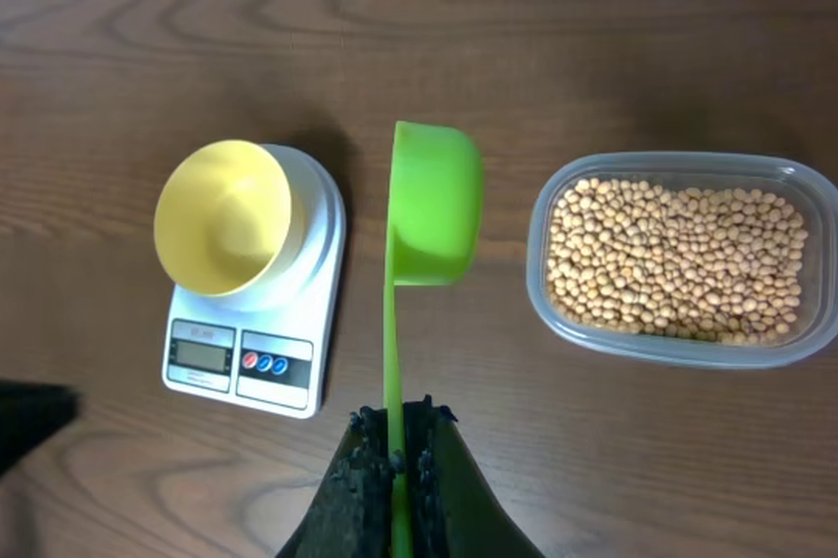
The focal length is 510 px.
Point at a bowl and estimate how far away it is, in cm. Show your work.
Pixel: (719, 171)
Edge pixels: (684, 364), (696, 152)
Span in pixels = sqrt((696 - 684)**2 + (364 - 152)**2) = 212 px
Actual span ~ 12.1 cm
Distance from the camera = focal length * actual span / span in pixels = 510 * 12.1 / 212 = 29.1 cm
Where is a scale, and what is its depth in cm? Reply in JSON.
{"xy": [245, 338], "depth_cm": 42.0}
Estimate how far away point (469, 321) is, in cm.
38.7
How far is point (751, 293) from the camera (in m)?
0.296
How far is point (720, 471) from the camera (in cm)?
32.0
